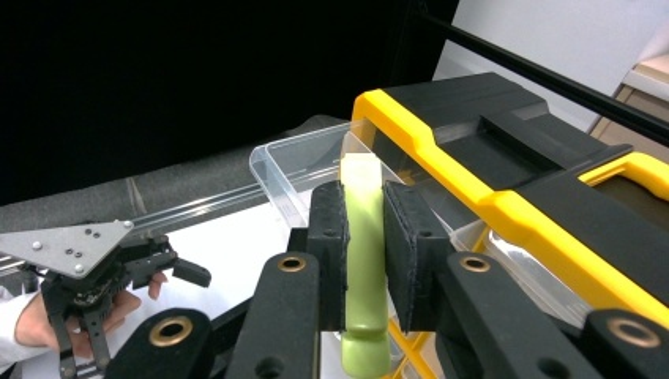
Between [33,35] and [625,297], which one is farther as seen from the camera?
[33,35]

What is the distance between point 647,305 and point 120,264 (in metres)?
0.384

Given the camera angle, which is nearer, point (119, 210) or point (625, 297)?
point (625, 297)

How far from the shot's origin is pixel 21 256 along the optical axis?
25.2cm

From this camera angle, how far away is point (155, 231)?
4.345 feet

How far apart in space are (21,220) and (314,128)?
4.338 ft

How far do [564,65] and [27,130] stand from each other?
1.873m

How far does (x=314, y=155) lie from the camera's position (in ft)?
0.868

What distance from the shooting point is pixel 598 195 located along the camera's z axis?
197 millimetres

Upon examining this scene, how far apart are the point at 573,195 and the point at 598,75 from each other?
1285 millimetres

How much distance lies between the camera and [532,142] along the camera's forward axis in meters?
0.232

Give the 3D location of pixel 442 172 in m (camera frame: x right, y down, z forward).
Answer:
(0.067, -0.010, 0.212)

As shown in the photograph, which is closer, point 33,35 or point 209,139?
point 33,35

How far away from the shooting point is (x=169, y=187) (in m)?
1.505

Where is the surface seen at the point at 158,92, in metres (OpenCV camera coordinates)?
(-0.662, -0.365, 1.289)

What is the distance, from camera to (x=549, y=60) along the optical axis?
4.111 feet

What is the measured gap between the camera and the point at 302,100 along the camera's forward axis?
1716 millimetres
